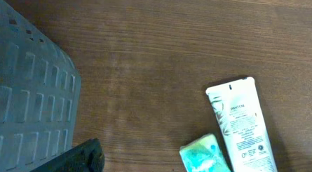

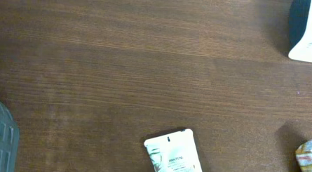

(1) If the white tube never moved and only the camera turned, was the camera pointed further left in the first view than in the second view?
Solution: yes
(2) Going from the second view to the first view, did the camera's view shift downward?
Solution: yes
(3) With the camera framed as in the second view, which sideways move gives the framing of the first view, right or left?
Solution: left
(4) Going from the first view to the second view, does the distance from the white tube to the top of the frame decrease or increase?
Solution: increase
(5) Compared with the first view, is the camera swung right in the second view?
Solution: yes
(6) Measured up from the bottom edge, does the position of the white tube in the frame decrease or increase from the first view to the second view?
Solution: decrease
